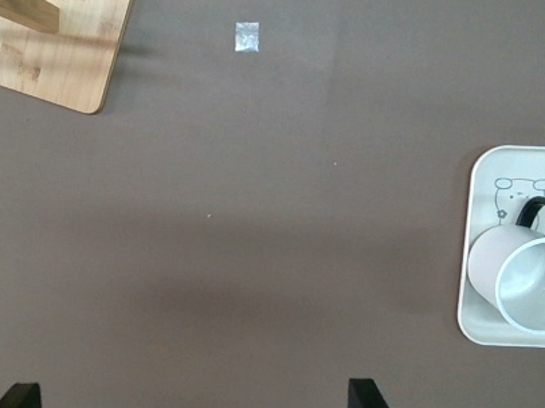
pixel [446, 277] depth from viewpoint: 590 millimeters.
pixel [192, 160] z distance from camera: 556 millimeters.
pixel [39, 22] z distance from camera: 476 millimeters.
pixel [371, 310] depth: 592 millimeters.
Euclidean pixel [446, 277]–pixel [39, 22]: 498 millimeters.
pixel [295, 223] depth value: 572 millimeters.
